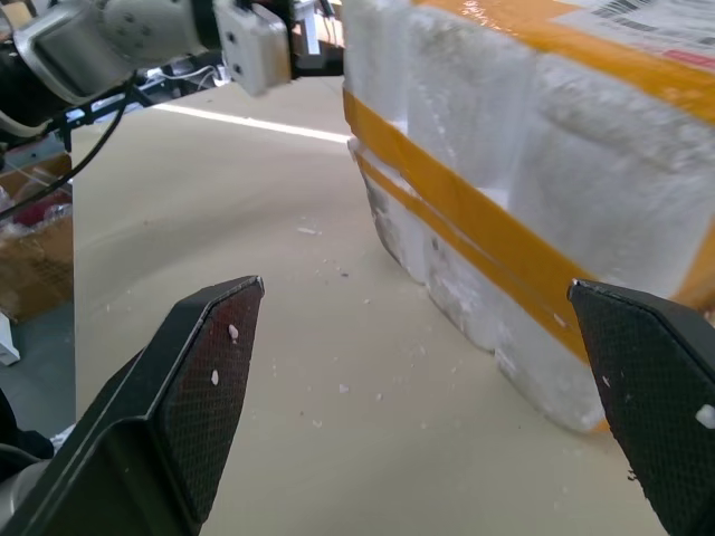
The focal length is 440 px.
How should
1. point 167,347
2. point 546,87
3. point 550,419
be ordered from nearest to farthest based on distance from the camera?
point 167,347 < point 546,87 < point 550,419

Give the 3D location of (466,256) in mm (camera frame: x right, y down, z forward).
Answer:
(67, -6, 257)

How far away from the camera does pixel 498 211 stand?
0.21 metres

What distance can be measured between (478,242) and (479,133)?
0.198ft

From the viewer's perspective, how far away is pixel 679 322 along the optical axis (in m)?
0.07

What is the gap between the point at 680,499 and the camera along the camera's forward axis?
6.5cm

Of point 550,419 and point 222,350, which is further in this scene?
point 550,419

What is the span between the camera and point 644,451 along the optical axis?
73 mm

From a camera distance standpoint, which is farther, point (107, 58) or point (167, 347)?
point (107, 58)

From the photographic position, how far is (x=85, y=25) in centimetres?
30.4

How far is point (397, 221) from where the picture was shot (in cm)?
33.0

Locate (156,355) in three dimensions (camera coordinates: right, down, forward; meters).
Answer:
(-0.029, 0.013, 0.065)

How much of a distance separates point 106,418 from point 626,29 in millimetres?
202

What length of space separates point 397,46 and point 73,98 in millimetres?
257

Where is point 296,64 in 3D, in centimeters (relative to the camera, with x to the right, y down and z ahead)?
(-3.7, -13.5, 29.3)

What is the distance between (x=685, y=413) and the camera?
0.210 ft

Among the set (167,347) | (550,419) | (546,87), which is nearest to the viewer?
(167,347)

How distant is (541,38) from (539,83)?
0.059 ft

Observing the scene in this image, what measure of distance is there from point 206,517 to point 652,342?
78mm

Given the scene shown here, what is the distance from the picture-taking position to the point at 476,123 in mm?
202

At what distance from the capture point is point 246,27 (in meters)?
0.27

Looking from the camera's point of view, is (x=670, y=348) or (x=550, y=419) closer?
(x=670, y=348)

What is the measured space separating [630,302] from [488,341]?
0.711ft
